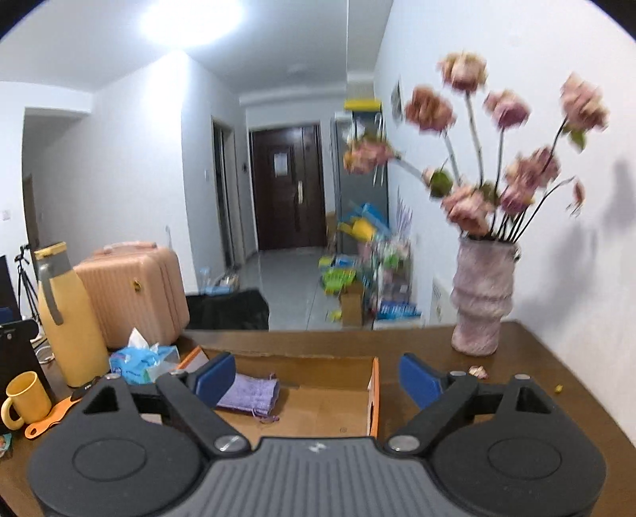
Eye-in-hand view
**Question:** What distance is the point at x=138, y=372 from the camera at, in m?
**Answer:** 0.493 m

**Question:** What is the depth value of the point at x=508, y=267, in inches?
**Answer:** 18.8 in

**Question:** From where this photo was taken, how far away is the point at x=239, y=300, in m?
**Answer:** 1.331 m

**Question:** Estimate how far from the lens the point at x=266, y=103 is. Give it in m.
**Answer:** 4.220 m

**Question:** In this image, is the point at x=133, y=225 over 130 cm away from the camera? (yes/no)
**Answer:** yes

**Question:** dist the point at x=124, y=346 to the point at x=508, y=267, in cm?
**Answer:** 88.8 cm

